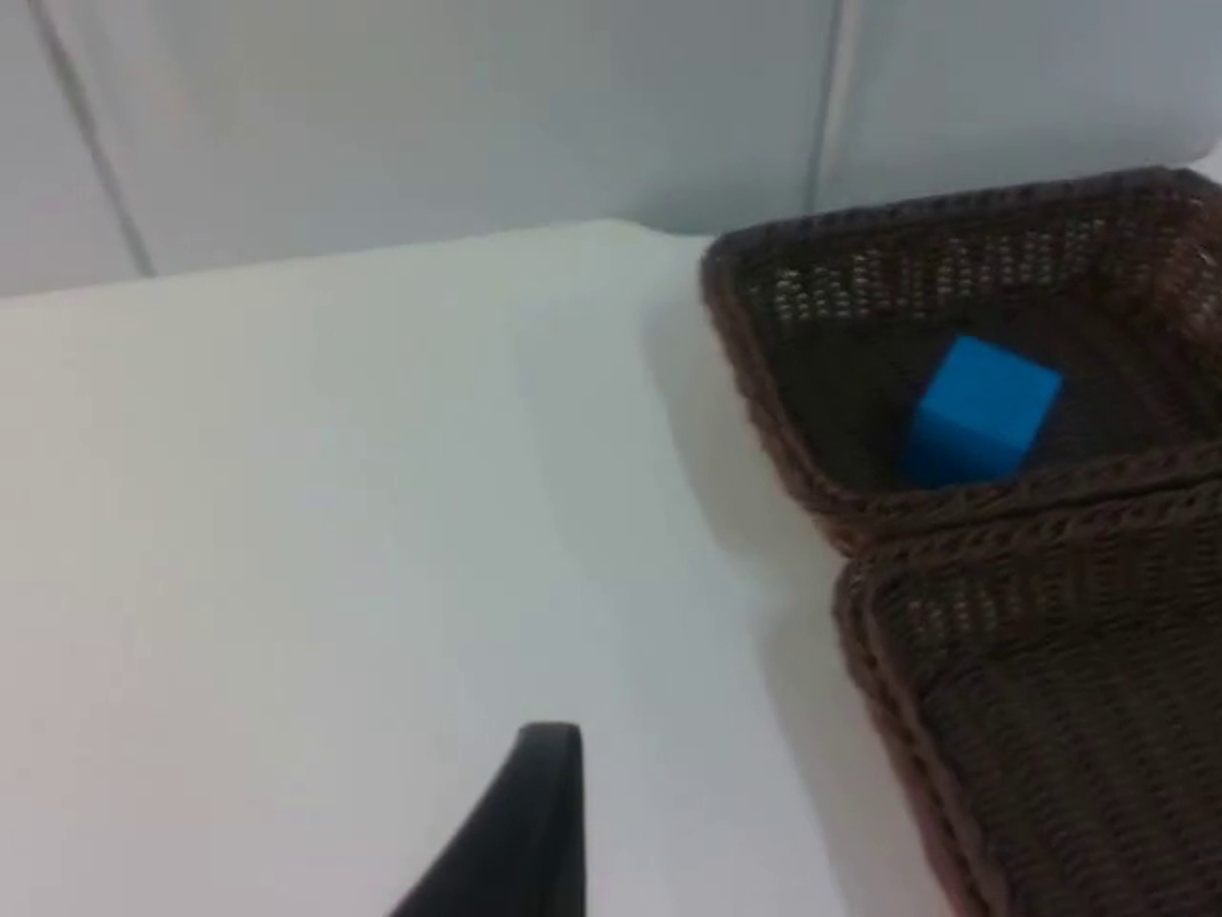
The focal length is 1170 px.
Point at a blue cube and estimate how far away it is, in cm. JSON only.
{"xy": [986, 402], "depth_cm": 51.8}
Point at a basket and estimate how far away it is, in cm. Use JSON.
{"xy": [1093, 276], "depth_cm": 63.9}
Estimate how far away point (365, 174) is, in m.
0.642
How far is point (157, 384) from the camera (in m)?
0.611
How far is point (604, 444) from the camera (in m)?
0.589
